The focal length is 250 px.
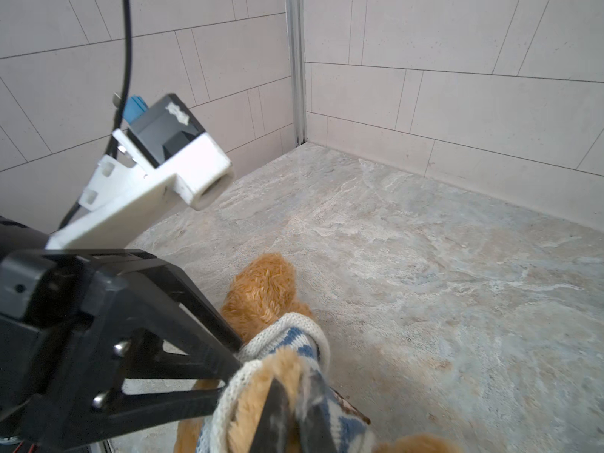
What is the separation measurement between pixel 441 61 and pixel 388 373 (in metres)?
0.549

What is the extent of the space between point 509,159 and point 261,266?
1.819 feet

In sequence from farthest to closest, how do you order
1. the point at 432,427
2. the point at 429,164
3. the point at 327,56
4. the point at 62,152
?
the point at 327,56, the point at 429,164, the point at 62,152, the point at 432,427

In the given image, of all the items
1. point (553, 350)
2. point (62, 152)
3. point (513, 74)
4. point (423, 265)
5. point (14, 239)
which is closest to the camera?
point (14, 239)

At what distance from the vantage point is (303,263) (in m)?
0.438

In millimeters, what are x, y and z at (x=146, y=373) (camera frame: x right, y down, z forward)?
(-92, 82, 141)

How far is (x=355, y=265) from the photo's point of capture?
42.9 centimetres

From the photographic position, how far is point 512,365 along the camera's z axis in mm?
305

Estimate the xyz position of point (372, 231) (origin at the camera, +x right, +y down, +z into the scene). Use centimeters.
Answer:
(13.0, 1.3, 49.0)

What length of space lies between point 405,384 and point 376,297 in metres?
0.114

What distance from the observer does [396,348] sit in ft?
1.059

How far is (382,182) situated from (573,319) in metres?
0.378

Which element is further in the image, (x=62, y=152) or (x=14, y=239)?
(x=62, y=152)

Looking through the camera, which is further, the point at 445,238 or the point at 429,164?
the point at 429,164

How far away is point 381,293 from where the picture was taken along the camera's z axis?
386 mm

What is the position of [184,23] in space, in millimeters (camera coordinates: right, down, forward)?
(-242, -385, 532)

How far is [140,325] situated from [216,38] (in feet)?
2.167

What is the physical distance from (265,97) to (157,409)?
745mm

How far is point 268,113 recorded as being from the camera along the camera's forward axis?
75.4cm

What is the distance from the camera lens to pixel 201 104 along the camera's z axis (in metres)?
0.609

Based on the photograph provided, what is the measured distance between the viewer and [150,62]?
0.510 metres

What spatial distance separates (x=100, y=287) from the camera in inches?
3.87

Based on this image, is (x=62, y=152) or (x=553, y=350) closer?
(x=553, y=350)
